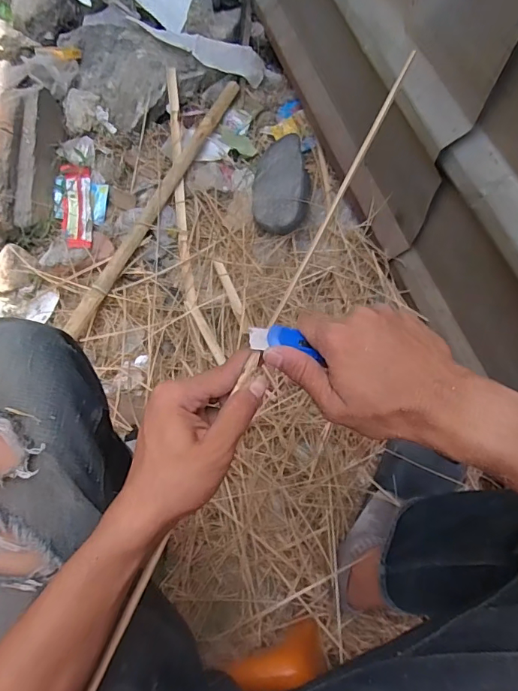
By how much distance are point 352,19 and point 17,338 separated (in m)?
0.739

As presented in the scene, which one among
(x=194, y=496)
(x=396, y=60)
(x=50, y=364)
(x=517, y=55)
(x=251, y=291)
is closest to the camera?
(x=194, y=496)

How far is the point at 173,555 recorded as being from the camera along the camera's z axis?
728 mm

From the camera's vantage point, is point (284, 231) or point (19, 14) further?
point (19, 14)

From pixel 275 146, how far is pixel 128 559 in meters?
0.936

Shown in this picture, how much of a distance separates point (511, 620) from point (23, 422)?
384 mm

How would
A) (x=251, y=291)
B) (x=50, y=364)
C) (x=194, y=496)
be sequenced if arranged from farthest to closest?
(x=251, y=291) → (x=50, y=364) → (x=194, y=496)

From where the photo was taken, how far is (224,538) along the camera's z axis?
73.2 centimetres

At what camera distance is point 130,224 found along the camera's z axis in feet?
3.100

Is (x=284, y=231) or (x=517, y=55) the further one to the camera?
(x=284, y=231)

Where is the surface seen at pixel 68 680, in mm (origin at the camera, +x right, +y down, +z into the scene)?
(-125, 220, 300)

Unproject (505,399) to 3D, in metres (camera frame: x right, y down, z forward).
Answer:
(0.157, 0.034, 0.290)

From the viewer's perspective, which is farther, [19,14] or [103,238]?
[19,14]

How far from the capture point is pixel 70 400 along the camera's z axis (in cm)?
36.2

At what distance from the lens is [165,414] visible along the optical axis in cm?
31.5

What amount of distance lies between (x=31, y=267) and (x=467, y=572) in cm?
87.0

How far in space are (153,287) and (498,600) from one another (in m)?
0.745

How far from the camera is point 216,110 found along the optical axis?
3.336 ft

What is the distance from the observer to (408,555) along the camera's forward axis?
546 mm

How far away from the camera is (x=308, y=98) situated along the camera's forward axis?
101.1 cm

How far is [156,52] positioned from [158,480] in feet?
3.488

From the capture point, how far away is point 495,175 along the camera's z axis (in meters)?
0.580

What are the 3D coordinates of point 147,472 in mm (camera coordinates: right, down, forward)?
(-75, 86, 307)
